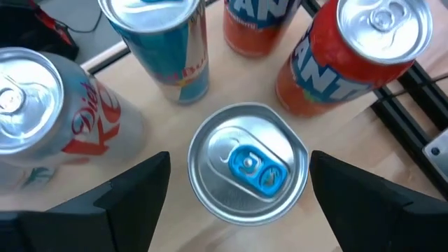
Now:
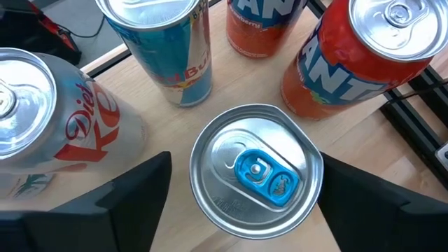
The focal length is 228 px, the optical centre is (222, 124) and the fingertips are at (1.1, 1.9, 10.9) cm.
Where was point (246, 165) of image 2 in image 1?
[239, 159]
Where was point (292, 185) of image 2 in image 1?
[281, 177]
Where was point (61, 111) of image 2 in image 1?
[68, 108]
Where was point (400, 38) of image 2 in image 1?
[383, 41]
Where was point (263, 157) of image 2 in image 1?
[255, 151]
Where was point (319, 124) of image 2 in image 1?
[312, 121]
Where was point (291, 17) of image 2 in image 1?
[285, 18]
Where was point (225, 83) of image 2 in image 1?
[222, 81]
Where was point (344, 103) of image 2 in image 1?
[335, 102]
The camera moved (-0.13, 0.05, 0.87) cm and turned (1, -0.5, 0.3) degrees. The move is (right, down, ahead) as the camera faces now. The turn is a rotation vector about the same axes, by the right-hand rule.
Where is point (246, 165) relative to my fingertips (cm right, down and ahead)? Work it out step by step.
Match in image 1: (239, 159)
Lens distortion: small
With the camera's turn undone = (239, 159) rotated by (-1, 0.5, -0.3) degrees = (241, 163)
Shift in x = 241 - 246 = -5 px, too small to triangulate
Estimated depth ≈ 9.1 cm
Right of the camera = (x - centre x) · depth / focal length = (246 - 222) · 9.1 / 228 = 1.0 cm
Down from the camera = (y - centre y) · depth / focal length = (165 - 124) · 9.1 / 228 = 1.6 cm
From the fingertips = (right, down, depth) - fingertips = (1.0, 1.6, 9.1) - (1.1, 1.9, 10.9) = (-0.1, -0.3, -1.8) cm
Between the fingers? yes
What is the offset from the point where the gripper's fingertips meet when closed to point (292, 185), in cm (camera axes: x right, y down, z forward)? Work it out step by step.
Match in image 1: (281, 177)
Lens distortion: small
With the camera's turn undone = (281, 177) rotated by (-1, 0.5, -0.3) degrees = (284, 181)
Shift in x = 284 - 292 = -8 px, too small to triangulate
Estimated depth ≈ 8.9 cm
Right of the camera = (x - centre x) · depth / focal length = (292 - 222) · 8.9 / 228 = 2.7 cm
Down from the camera = (y - centre y) · depth / focal length = (185 - 124) · 8.9 / 228 = 2.4 cm
From the fingertips = (right, down, depth) - fingertips = (2.7, 2.4, 8.9) - (1.1, 1.9, 10.9) = (1.6, 0.5, -2.0) cm
Between the fingers? yes
